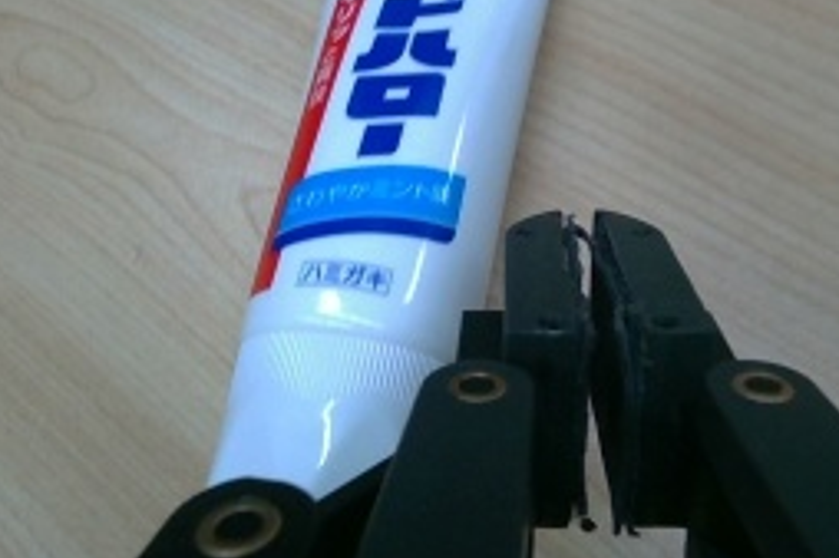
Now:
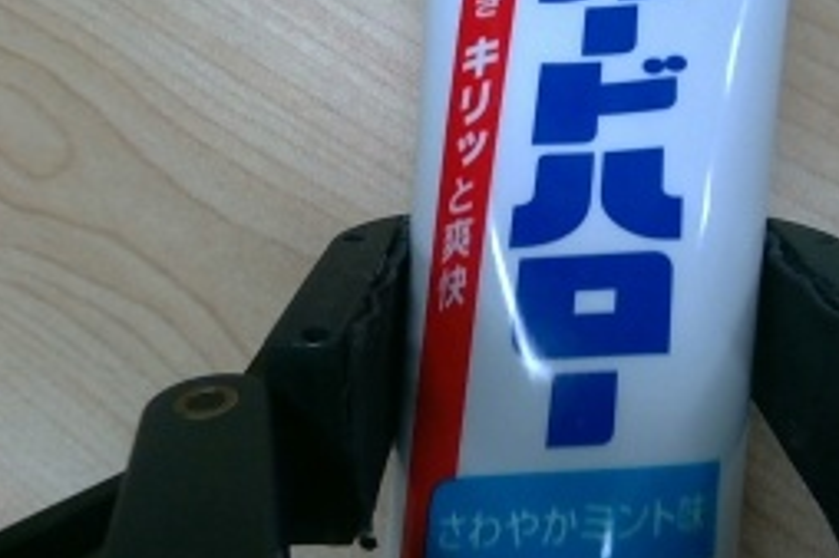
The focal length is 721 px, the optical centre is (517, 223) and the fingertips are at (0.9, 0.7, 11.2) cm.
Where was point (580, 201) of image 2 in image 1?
[398, 51]
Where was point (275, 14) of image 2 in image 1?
[241, 9]
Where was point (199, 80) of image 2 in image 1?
[187, 46]
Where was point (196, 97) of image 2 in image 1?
[183, 55]
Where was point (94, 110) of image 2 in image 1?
[113, 64]
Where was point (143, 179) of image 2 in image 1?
[139, 102]
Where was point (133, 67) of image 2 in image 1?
[144, 40]
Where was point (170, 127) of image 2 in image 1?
[164, 73]
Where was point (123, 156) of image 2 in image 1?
[128, 89]
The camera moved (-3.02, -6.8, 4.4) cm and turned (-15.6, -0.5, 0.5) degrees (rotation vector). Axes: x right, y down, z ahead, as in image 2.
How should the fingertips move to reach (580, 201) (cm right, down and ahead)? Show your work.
Match in image 1: (398, 51)
Lens distortion: small
Without the rotation = (398, 51) rotated by (15.6, 0.5, -0.5) degrees = (389, -175)
Parallax in y = -175 - 201 = -376 px
Pixels from centre = -175 - 223 = -398 px
Depth = (focal length * move down - pixels from centre * move ahead) / parallax = (721 * (-6.8) - (-398) * 4.4) / (-376) = (-4902.8 - (-1751.2)) / (-376) = -3151.6 / (-376) = 8.4 cm
Right of the camera = (x - centre x) * depth / focal length = (580 - 517) * 8.4 / 721 = 0.7 cm
Down from the camera = (y - centre y) * depth / focal length = (201 - 223) * 8.4 / 721 = -0.3 cm
From the fingertips = (right, down, depth) - fingertips = (0.7, -0.3, 8.4) - (0.9, 0.7, 11.2) = (-0.2, -1.0, -2.8) cm
Between the fingers? maybe
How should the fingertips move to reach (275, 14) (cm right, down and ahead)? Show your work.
Match in image 1: (241, 9)
Lens distortion: small
Without the rotation = (241, 9) rotated by (15.6, 0.5, -0.5) degrees = (210, -226)
Parallax in y = -226 - 14 = -240 px
Pixels from centre = -226 - 223 = -449 px
Depth = (focal length * move down - pixels from centre * move ahead) / parallax = (721 * (-6.8) - (-449) * 4.4) / (-240) = (-4902.8 - (-1975.6)) / (-240) = -2927.2 / (-240) = 12.2 cm
Right of the camera = (x - centre x) * depth / focal length = (275 - 517) * 12.2 / 721 = -4.1 cm
Down from the camera = (y - centre y) * depth / focal length = (14 - 223) * 12.2 / 721 = -3.5 cm
From the fingertips = (right, down, depth) - fingertips = (-4.1, -3.5, 12.2) - (0.9, 0.7, 11.2) = (-5.0, -4.2, 1.0) cm
Between the fingers? no
